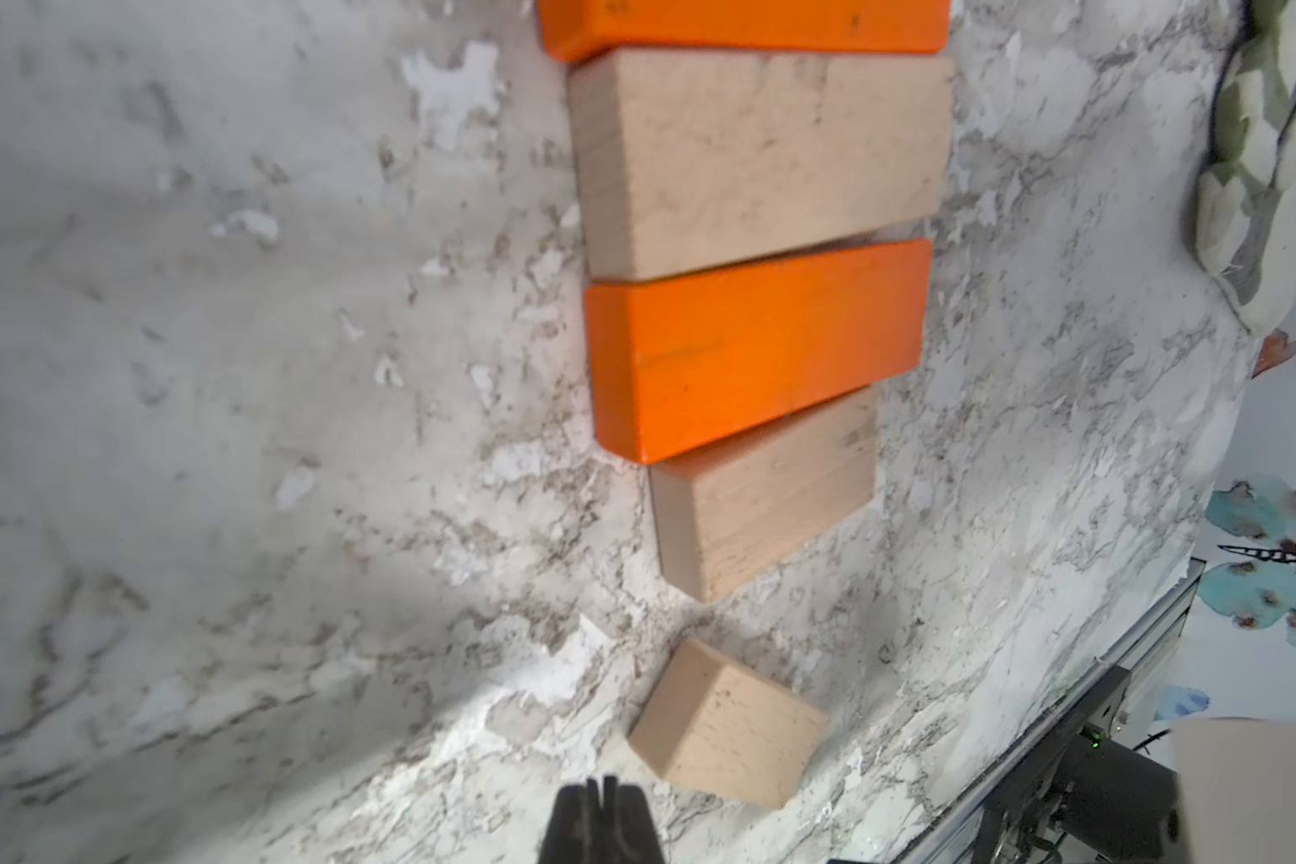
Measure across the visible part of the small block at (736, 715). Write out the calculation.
Real span ≈ 3.1 cm
Endpoints: (697, 791), (759, 674)
Apparent span = sqrt((759 - 697)^2 + (791 - 674)^2) = 132 px
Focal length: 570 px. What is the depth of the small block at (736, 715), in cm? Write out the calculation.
Depth = focal length * real span / apparent span = 570 * 3.1 / 132 = 13.4 cm
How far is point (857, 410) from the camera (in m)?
0.134
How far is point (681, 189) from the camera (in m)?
0.090
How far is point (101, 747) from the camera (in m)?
0.078
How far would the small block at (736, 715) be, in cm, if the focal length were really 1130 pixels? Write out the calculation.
Depth = focal length * real span / apparent span = 1130 * 3.1 / 132 = 26.5 cm
